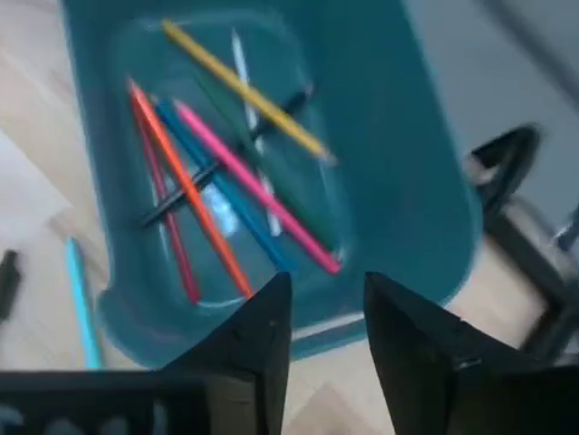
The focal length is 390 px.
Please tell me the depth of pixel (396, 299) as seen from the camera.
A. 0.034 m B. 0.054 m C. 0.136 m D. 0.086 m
D
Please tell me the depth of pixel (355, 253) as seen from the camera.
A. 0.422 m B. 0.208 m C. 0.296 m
C
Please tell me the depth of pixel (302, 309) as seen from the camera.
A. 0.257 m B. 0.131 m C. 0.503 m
A
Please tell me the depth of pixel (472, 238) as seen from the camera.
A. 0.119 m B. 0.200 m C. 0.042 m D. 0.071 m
B
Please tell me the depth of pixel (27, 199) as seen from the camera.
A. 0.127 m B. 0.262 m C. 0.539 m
B
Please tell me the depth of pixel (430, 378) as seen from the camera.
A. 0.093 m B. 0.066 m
B
